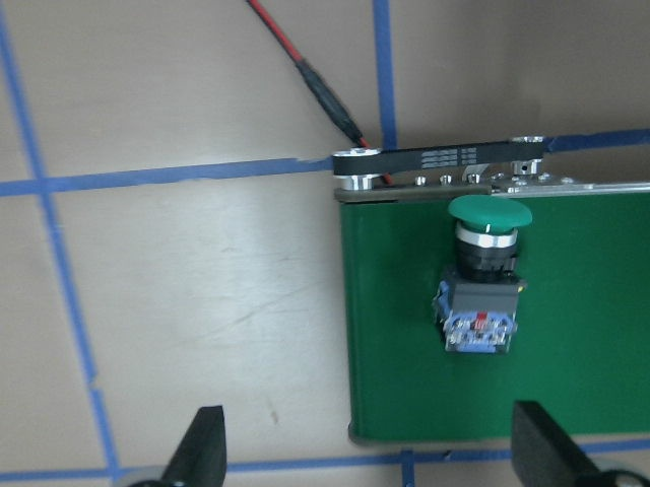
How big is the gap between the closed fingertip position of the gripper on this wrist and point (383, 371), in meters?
0.117

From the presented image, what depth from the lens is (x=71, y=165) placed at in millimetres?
319

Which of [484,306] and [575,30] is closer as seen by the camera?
[484,306]

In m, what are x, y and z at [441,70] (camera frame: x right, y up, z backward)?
(0.072, 0.111, -0.298)

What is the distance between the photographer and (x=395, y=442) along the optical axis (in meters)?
0.285

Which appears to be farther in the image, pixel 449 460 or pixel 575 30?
pixel 449 460

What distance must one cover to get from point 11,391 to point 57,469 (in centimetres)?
7.7

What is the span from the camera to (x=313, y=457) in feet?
1.240

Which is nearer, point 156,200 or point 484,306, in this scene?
point 484,306

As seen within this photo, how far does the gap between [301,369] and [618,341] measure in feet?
0.689

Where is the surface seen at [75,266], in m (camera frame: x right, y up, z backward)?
(-0.181, -0.015, -0.339)

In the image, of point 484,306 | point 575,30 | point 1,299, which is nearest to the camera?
point 484,306

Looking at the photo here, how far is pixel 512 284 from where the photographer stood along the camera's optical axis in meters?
0.234

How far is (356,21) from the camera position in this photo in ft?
0.954

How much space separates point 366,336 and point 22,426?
302mm

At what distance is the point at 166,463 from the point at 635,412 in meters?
0.340

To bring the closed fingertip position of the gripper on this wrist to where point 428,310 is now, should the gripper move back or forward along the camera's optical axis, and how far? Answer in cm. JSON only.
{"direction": "forward", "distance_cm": 10.5}

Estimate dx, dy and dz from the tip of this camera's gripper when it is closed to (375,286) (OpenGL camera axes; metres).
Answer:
(0.014, 0.035, -0.101)

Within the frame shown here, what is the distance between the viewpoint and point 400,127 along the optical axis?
1.011ft

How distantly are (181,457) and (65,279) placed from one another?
0.275 meters

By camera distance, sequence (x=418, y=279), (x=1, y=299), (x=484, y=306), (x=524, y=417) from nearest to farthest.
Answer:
(x=524, y=417) < (x=484, y=306) < (x=418, y=279) < (x=1, y=299)

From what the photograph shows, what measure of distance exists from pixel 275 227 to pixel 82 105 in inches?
5.86

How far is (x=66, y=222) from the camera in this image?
33.0cm

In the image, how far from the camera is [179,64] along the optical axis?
0.983 ft

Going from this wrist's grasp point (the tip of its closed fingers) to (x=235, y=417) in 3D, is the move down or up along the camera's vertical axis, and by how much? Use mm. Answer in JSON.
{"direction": "down", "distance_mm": 78}

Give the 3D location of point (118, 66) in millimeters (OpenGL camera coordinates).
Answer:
(-134, 115, -300)

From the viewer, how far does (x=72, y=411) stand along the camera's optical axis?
37.1 centimetres
